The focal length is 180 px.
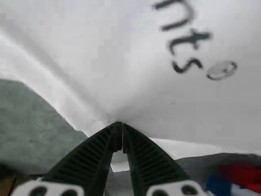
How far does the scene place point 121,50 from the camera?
10.4 centimetres

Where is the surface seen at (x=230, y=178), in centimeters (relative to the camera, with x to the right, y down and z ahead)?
(8.0, 6.6, 15.3)

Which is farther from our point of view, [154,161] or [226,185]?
[226,185]

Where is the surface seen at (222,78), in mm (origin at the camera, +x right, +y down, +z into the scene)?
(50, -11, 105)

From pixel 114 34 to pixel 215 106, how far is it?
0.077 m

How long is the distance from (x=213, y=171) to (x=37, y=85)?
168mm

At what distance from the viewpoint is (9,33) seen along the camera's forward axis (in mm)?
107

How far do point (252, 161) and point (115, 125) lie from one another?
4.68 inches

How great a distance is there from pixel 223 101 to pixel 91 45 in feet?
0.284

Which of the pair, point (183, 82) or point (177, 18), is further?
point (183, 82)

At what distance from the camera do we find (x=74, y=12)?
0.093m

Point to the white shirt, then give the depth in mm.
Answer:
(122, 61), 108 mm

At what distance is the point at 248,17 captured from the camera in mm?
82

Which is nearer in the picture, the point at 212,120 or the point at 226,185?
the point at 212,120

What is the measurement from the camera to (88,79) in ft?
0.401

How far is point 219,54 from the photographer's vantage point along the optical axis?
0.096 metres

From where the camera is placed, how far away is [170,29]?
0.301 feet

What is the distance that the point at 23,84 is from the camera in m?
0.135
